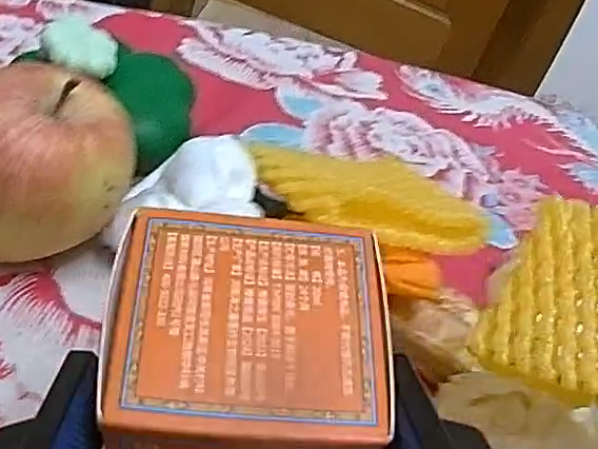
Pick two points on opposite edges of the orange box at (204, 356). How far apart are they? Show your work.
Actual size ≈ 4.8 cm
Endpoints: (101, 351), (389, 366)
Apparent size = √((389 - 101)² + (366 - 351)²) = 288 px
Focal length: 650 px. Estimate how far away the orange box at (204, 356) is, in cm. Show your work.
Depth = focal length × actual size / apparent size = 650 × 4.8 / 288 = 10.8 cm
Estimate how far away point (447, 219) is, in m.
0.233
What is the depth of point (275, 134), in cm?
34.4
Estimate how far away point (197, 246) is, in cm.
11.5
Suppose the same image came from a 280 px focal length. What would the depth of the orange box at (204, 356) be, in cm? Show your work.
Depth = focal length × actual size / apparent size = 280 × 4.8 / 288 = 4.7 cm
